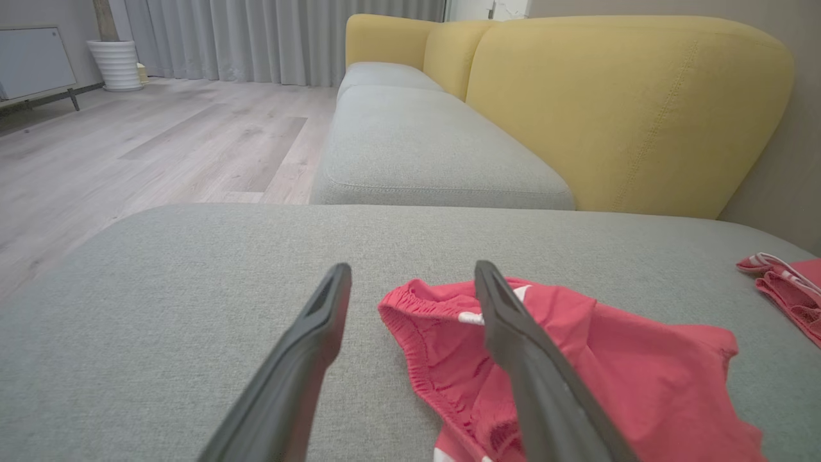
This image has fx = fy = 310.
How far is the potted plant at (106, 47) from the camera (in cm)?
240.5
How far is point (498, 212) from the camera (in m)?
0.470
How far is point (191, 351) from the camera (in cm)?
22.2
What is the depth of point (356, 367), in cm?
22.1
